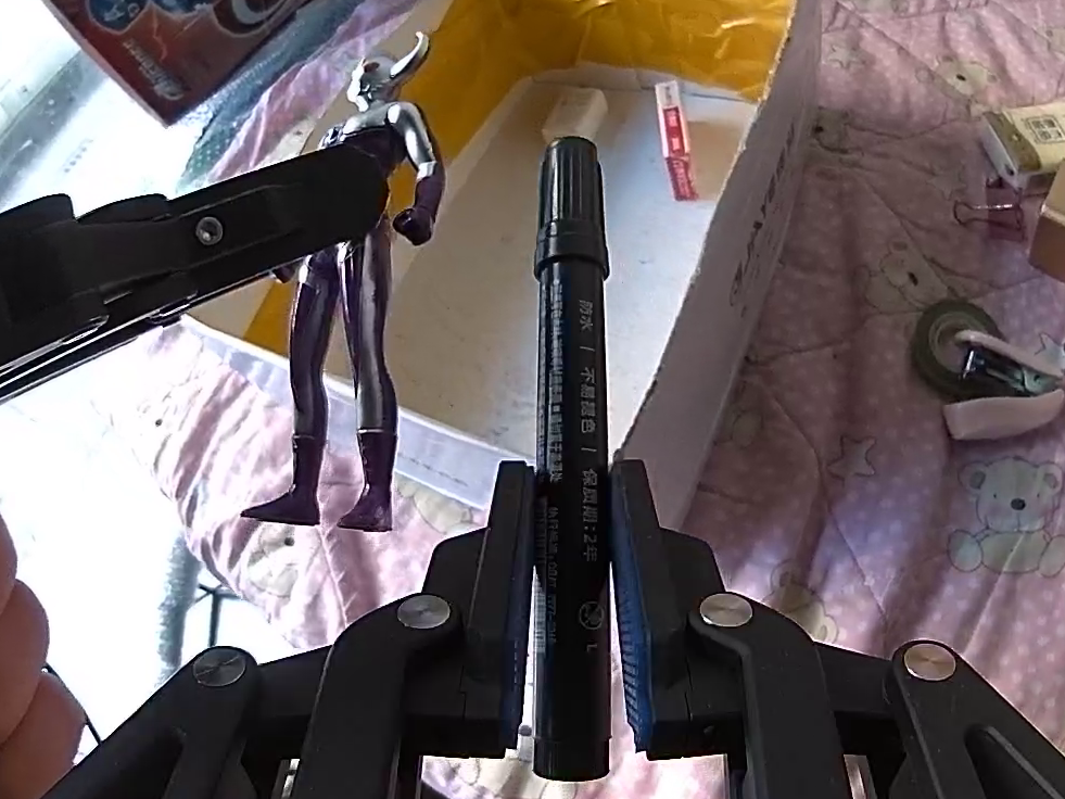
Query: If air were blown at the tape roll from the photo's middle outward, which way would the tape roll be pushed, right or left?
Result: right
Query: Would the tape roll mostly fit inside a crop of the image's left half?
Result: no
